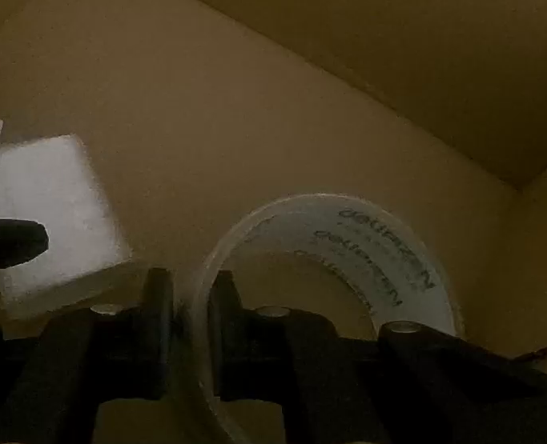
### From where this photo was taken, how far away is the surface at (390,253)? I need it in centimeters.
16.8 centimetres

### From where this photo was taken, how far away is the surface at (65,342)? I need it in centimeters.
8.4 centimetres

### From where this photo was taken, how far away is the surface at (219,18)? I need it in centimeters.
25.2 centimetres

